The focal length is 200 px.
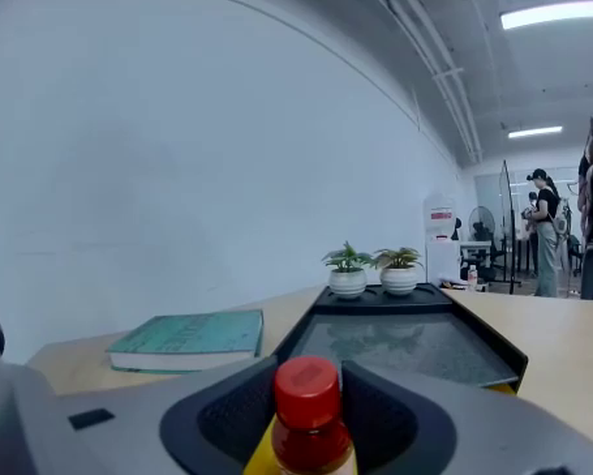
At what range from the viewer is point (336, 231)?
924 mm

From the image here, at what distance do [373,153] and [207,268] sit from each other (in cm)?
121.0

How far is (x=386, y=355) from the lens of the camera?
155 millimetres

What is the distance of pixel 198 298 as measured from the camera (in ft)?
1.743

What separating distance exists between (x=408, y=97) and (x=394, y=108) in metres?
0.791

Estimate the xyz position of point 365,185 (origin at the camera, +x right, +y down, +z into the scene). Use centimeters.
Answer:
(40.5, -31.1, 111.7)

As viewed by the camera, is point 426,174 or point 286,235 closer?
point 286,235

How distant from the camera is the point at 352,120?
1114mm

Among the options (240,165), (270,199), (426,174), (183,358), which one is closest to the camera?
(183,358)

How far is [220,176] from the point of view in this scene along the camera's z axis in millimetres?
614

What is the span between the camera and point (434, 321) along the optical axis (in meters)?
0.196

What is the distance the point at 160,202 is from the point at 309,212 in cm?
54.8

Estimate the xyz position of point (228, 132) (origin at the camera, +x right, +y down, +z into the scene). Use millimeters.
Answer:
(-236, -369, 640)

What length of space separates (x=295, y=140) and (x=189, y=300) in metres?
0.738

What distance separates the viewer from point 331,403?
2.77 inches

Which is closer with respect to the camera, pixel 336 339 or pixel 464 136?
pixel 336 339

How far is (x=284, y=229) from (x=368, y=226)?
1.895ft

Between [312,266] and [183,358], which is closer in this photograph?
[183,358]

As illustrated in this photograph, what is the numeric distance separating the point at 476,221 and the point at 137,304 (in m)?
5.604

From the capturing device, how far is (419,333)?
18.1 cm

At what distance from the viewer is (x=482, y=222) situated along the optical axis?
135.89 inches

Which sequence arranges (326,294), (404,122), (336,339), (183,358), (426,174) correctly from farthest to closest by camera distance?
(426,174) → (404,122) → (326,294) → (183,358) → (336,339)

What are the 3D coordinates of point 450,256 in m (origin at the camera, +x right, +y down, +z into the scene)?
(1.481, 0.148, 1.580)
